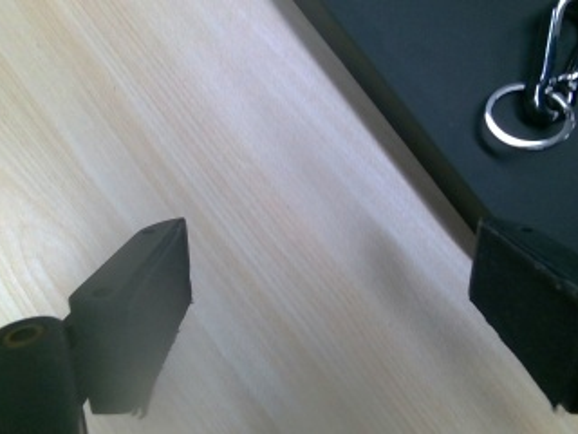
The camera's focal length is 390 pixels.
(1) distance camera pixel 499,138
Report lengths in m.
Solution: 0.148 m
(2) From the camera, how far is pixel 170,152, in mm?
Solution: 163 mm
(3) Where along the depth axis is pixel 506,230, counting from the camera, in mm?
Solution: 85 mm
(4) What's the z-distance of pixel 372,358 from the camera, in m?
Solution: 0.153 m
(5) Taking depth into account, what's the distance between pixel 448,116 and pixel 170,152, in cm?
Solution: 11.3 cm
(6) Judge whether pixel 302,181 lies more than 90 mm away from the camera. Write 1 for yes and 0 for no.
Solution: 1
